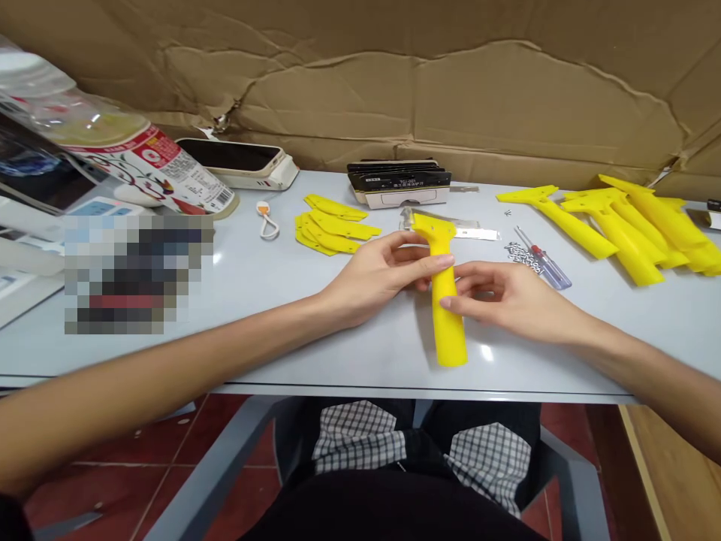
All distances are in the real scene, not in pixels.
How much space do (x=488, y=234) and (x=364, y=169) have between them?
7.36 inches

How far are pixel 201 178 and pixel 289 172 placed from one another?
0.101m

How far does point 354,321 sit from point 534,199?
33.7cm

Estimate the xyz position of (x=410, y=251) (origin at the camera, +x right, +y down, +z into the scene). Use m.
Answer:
(0.054, -0.027, 0.258)

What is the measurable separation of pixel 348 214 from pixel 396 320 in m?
0.204

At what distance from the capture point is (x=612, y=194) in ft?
0.846

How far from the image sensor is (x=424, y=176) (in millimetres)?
287

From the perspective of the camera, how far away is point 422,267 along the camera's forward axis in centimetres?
19.8

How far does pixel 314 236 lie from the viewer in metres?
0.337

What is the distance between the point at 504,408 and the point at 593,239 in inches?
16.99

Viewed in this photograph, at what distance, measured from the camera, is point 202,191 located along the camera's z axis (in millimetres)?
352

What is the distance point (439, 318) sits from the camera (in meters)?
0.211

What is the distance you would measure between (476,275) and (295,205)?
286 mm

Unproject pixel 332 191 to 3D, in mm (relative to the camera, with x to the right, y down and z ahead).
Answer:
(-37, -154, 383)

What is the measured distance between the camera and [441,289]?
214mm

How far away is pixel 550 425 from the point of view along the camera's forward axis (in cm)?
77.0

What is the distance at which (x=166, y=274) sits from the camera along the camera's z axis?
1.202 feet

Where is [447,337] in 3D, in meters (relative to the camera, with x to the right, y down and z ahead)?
(0.077, 0.081, 0.206)
